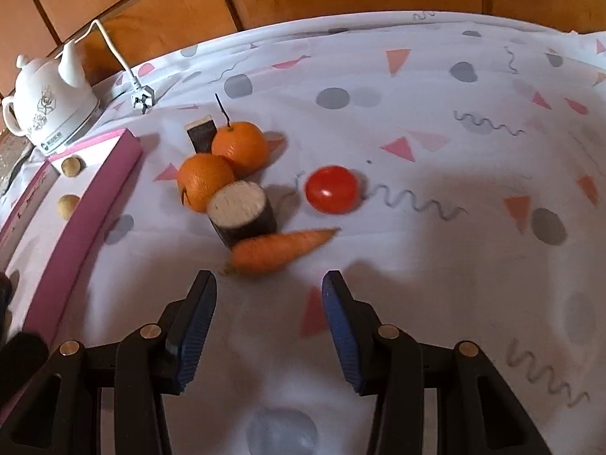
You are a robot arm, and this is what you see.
Q1. Within the frame, could more equal-width items be lined up side by side to the left of the patterned cloth at pixel (490, 138) than to its right?
A1. yes

Q2. Trimming one side off the image so that the patterned cloth at pixel (490, 138) stays in, which side goes, the left or right?
A2. left

